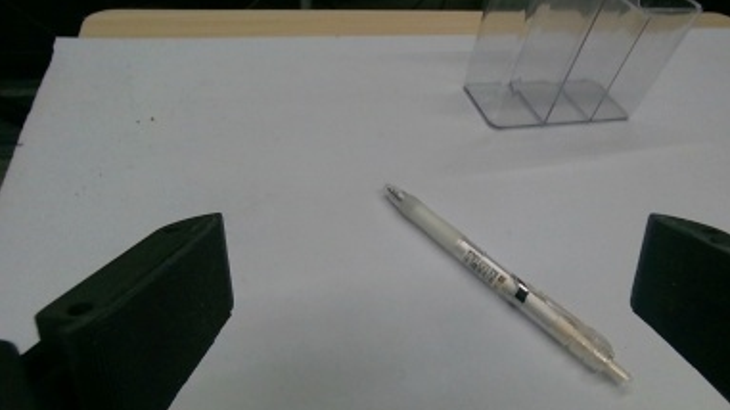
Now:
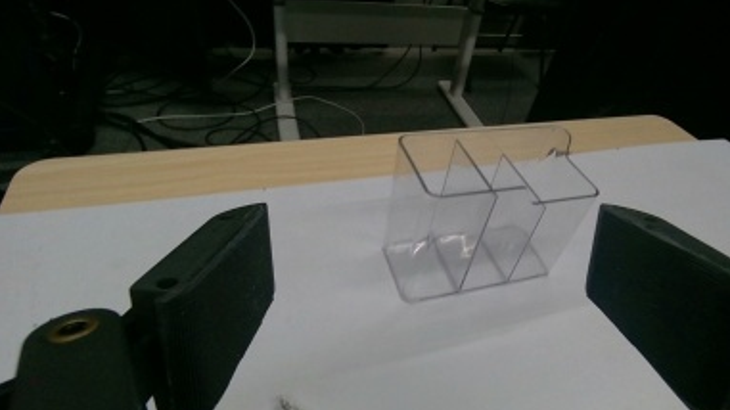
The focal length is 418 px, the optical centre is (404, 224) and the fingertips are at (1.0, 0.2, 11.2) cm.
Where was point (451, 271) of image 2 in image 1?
[535, 109]
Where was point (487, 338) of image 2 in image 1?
[573, 166]
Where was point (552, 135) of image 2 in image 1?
out of view
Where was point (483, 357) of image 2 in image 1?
[572, 178]
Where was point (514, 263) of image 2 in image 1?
[595, 107]
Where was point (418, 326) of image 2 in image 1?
[506, 151]
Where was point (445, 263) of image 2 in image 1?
[528, 103]
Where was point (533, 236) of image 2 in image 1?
[611, 88]
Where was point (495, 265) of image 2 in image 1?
[577, 107]
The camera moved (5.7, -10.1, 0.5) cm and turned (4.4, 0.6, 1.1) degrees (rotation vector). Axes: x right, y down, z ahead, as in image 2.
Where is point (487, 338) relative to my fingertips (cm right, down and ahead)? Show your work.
Match in image 1: (573, 166)
Lens distortion: small
With the camera's turn undone = (573, 166) rotated by (-4.4, -0.6, -1.1) degrees = (566, 195)
Shift in y = 195 − 338 = -143 px
Pixels from centre = 195 − 224 = -29 px
Depth = (focal length × move down − pixels from centre × move ahead) ÷ shift = (418 × (-10.1) − (-29) × 0.5) ÷ (-143) = (-4221.8 − (-14.5)) ÷ (-143) = -4207.3 ÷ (-143) = 29.4 cm
Right of the camera = (x − centre x) × depth ÷ focal length = (487 − 404) × 29.4 ÷ 418 = 5.8 cm
Down from the camera = (y − centre y) × depth ÷ focal length = (338 − 224) × 29.4 ÷ 418 = 8.0 cm
From the fingertips = (right, down, depth) − fingertips = (5.8, 8.0, 29.4) − (1.0, 0.2, 11.2) = (4.8, 7.8, 18.2) cm
Between the fingers? no
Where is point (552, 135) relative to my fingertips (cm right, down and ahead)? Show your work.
Match in image 1: out of view, so can't triangulate
Depth by eye ≈ 29.7 cm
Right of the camera = (x − centre x) × depth ÷ focal length = (552 − 404) × 29.7 ÷ 418 = 10.5 cm
Down from the camera = (y − centre y) × depth ÷ focal length = (135 − 224) × 29.7 ÷ 418 = -6.3 cm
From the fingertips = (right, down, depth) − fingertips = (10.5, -6.3, 29.7) − (1.0, 0.2, 11.2) = (9.5, -6.5, 18.5) cm
Between the fingers? no
